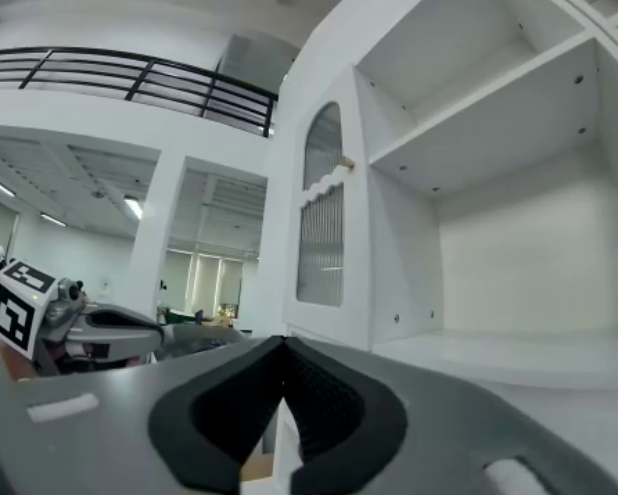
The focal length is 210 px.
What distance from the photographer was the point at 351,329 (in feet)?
1.075

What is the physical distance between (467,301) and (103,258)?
6.688 m

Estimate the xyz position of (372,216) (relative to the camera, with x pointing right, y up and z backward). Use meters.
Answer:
(0.105, 0.050, -0.341)

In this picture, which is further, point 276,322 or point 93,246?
point 93,246

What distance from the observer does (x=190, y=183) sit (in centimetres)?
206.0

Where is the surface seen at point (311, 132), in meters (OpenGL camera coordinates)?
(0.012, 0.349, -0.585)

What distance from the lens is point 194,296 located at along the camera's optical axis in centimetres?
535.3

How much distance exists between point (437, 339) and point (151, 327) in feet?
1.418

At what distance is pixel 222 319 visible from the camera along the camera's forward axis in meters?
5.625

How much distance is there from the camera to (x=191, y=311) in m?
5.260

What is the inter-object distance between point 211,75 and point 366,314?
9.300 feet

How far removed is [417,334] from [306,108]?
1.466 m

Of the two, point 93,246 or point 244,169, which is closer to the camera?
point 244,169

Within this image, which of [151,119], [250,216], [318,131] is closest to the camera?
[318,131]

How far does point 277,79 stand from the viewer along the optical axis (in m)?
3.025

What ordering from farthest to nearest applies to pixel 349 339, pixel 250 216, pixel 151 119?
pixel 250 216
pixel 151 119
pixel 349 339

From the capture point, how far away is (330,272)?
0.420 m

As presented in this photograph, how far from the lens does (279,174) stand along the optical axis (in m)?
1.549

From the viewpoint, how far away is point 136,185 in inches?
88.88

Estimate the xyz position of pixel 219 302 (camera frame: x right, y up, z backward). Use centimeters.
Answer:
(-258.9, -165.5, -569.0)

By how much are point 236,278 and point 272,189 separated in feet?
16.319

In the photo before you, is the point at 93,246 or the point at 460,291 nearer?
the point at 460,291

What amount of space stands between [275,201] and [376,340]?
1.368m
